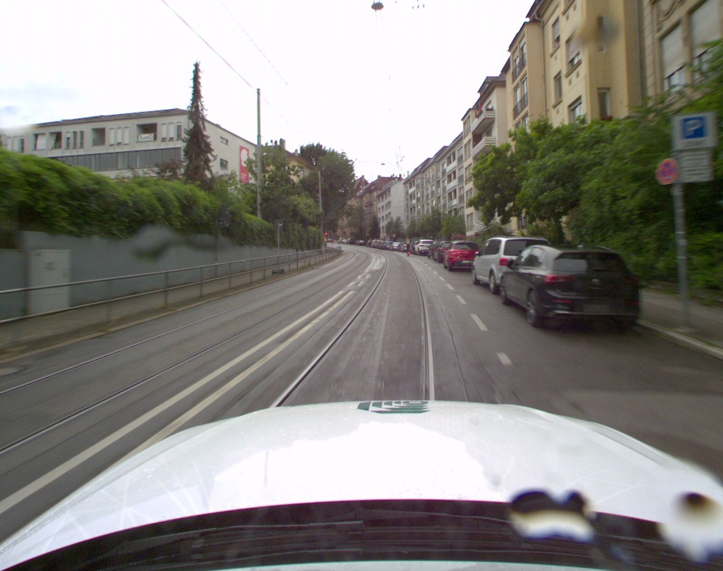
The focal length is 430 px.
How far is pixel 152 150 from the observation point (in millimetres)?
49514

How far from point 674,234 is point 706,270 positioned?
155 cm

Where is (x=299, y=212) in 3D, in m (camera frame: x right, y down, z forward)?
(-4.92, -5.84, 34.62)

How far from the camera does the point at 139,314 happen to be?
10183 mm

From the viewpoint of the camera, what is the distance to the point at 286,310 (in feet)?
33.5

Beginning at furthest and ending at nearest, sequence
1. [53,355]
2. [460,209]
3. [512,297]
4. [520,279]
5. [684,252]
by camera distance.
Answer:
1. [460,209]
2. [684,252]
3. [512,297]
4. [520,279]
5. [53,355]

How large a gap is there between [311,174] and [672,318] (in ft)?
238

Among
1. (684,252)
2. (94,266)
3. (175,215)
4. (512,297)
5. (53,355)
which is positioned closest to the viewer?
(53,355)

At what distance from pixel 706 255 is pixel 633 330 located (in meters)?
3.88

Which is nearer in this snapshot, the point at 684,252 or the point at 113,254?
the point at 684,252

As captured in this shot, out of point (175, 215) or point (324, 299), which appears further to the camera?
point (175, 215)

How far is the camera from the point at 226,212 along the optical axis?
1894 centimetres

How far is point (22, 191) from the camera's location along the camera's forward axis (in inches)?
386

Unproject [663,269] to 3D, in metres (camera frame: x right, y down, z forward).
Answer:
(7.74, -0.41, 10.62)

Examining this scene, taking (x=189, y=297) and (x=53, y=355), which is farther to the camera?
(x=189, y=297)

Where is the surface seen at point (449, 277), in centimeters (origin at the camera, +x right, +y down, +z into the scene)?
(363, -36, 1755)

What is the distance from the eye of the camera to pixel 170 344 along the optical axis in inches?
279

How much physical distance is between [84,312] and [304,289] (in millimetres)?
6243

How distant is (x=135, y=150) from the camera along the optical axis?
49.1 meters

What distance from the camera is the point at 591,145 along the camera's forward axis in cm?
1461

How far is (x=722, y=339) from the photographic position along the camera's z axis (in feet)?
19.5

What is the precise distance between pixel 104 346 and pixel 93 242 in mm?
6226

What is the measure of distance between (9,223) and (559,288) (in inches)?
452
